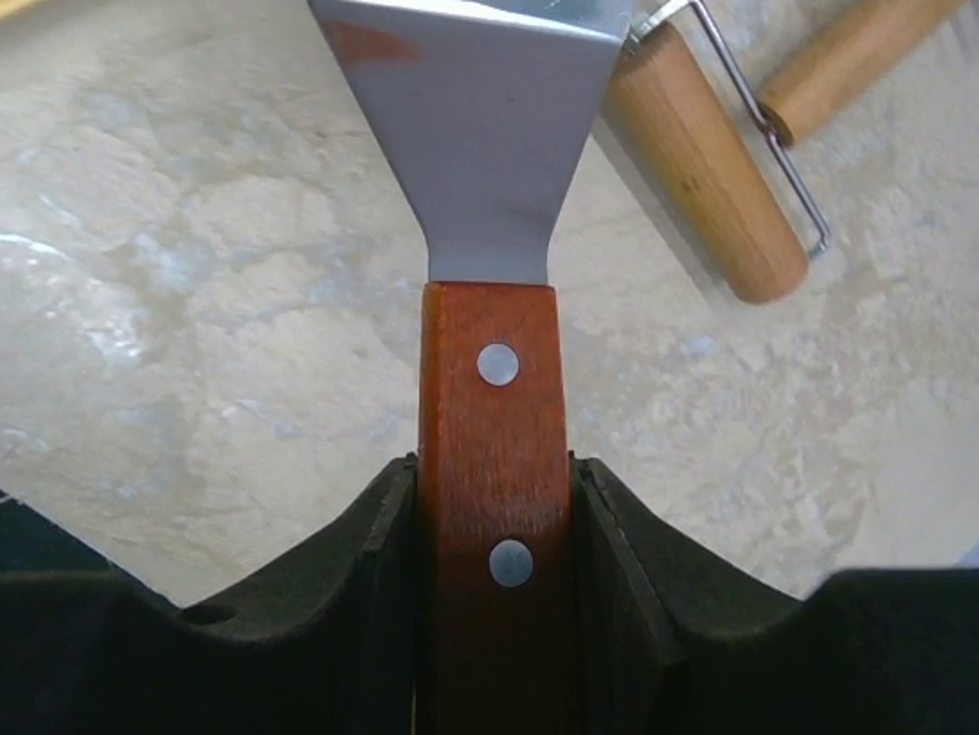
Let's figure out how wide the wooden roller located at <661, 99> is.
approximately 0.028 m
